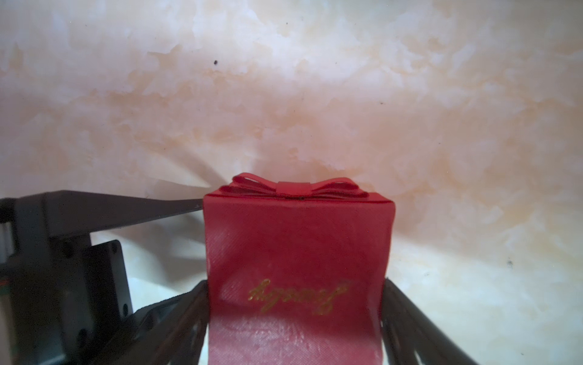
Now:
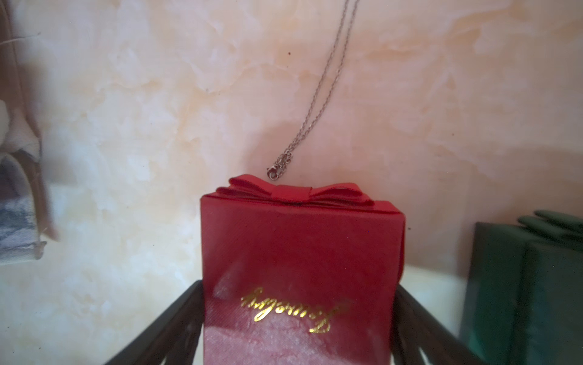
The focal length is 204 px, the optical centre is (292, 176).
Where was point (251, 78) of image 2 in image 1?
out of view
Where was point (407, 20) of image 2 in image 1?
out of view
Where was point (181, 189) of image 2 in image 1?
out of view
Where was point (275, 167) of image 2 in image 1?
out of view
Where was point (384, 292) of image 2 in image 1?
moved
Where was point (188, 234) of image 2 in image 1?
out of view
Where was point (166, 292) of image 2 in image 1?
out of view
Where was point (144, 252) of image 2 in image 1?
out of view
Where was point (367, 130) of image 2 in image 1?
out of view
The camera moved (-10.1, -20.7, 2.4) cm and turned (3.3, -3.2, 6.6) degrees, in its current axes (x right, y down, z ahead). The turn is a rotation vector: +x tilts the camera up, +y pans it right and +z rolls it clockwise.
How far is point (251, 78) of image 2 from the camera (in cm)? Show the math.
In image 1: out of view, so can't triangulate
Depth ~ 11.9 cm
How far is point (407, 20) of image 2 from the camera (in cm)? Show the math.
In image 1: out of view, so can't triangulate
Depth ~ 10.1 cm
